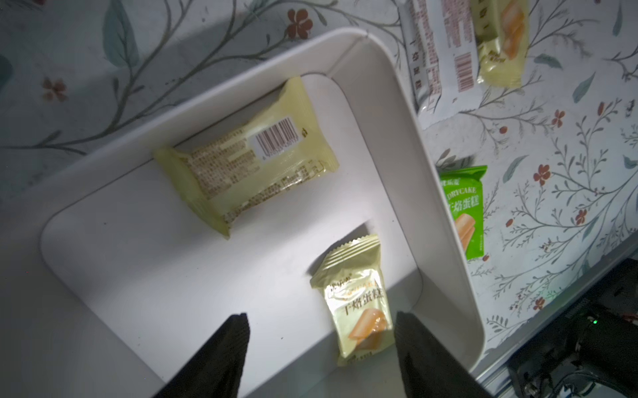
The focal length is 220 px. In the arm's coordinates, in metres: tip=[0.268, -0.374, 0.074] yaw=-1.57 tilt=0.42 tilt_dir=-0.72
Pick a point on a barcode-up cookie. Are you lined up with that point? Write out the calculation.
Barcode-up cookie: pixel (247, 156)
Spot straight below the gripper: (294, 265)
Error right in the picture ≈ -0.027 m
Error up in the picture ≈ 0.067 m
Picture right, in the arm's axes = (cos(yaw), sin(yaw)) = (cos(-1.57), sin(-1.57)) = (0.001, -1.000)
Picture up, in the arm's axes = (-sin(yaw), cos(yaw)) = (1.000, 0.001)
Move = error right × picture right + error up × picture up = -0.027 × (0.001, -1.000) + 0.067 × (1.000, 0.001) = (0.067, 0.027) m
New position = tip + move = (0.268, -0.374) + (0.067, 0.027) = (0.335, -0.347) m
Length of the move = √(0.067² + 0.027²) = 0.072 m
Lined up (within 0.02 m)? 0.072 ≥ 0.02, so no
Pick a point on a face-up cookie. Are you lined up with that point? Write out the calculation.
Face-up cookie: pixel (356, 303)
Spot straight below the gripper: (294, 265)
Error right in the picture ≈ 0.038 m
Error up in the picture ≈ -0.023 m
Picture right, in the arm's axes = (cos(yaw), sin(yaw)) = (cos(-1.57), sin(-1.57)) = (0.001, -1.000)
Picture up, in the arm's axes = (-sin(yaw), cos(yaw)) = (1.000, 0.001)
Move = error right × picture right + error up × picture up = 0.038 × (0.001, -1.000) + (-0.023) × (1.000, 0.001) = (-0.023, -0.038) m
New position = tip + move = (0.268, -0.374) + (-0.023, -0.038) = (0.245, -0.412) m
Length of the move = √((-0.023)² + (-0.038)²) = 0.044 m
Lined up (within 0.02 m)? 0.044 ≥ 0.02, so no
